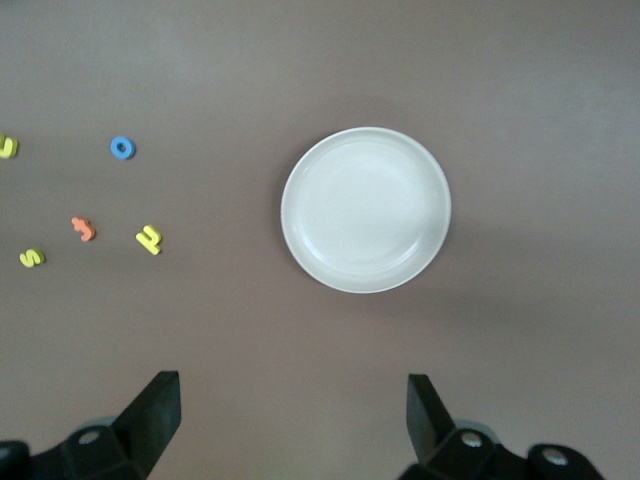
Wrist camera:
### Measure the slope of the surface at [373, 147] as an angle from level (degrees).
22°

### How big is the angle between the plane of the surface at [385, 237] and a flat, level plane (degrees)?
1°

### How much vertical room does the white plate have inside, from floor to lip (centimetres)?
2 cm

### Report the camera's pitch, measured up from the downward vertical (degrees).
15°

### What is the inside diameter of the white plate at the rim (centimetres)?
19 cm

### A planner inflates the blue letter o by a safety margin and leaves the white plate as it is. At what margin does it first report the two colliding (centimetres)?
18 cm

